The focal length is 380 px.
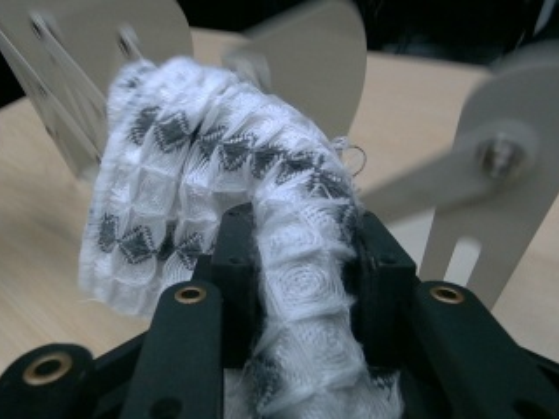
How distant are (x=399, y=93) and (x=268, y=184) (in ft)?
1.179

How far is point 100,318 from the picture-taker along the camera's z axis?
238mm

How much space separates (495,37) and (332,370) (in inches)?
86.36

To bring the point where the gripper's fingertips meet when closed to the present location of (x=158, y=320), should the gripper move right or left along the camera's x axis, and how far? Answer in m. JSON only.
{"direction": "left", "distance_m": 0.024}

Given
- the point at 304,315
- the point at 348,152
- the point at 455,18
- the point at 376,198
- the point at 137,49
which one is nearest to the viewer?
the point at 304,315

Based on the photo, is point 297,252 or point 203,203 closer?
point 297,252

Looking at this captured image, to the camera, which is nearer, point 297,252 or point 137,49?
point 297,252

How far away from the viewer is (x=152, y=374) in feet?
0.173

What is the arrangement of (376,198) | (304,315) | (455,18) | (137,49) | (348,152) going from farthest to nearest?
(455,18) > (348,152) > (137,49) > (376,198) > (304,315)

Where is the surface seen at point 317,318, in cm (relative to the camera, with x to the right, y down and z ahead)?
(0.7, 2.2, 7.5)

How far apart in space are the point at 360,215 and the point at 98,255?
3.58 inches

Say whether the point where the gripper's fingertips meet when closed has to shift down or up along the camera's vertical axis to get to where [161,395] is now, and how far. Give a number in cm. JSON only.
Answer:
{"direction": "down", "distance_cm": 1.8}

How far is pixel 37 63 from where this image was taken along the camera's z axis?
0.812ft

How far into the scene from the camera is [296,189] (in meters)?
0.094

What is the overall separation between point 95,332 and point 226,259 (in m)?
0.197

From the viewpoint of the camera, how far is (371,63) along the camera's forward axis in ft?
1.544

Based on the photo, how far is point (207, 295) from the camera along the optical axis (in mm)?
71

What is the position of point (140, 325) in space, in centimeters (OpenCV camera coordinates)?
(-8.7, 7.3, 23.3)

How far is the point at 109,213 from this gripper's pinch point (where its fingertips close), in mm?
61

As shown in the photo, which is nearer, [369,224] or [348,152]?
[369,224]

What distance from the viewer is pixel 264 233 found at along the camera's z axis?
0.090m

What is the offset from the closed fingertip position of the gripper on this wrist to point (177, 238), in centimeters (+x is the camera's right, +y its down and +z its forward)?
(-3.5, 0.2, 0.3)

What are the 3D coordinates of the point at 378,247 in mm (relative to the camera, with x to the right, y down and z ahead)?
(21, 8, 83)

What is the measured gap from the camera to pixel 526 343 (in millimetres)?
207

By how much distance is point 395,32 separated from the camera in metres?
2.050

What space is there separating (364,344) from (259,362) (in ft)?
0.072

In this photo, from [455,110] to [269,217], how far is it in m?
0.349
